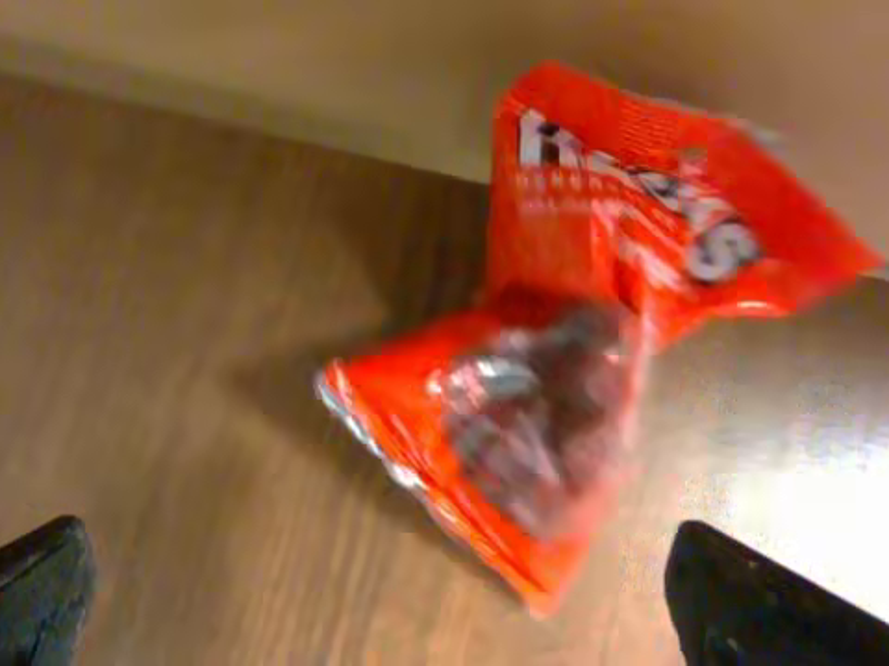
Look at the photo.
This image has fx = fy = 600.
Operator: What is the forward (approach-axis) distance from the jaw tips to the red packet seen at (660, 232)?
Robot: The red packet seen at (660, 232) is 10 cm ahead.
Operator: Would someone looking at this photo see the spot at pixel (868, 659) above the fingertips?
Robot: No.
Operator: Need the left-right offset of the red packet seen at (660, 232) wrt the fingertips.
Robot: Just about 8 cm to the right.
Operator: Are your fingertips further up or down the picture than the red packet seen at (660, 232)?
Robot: In the picture, the fingertips appear further down.
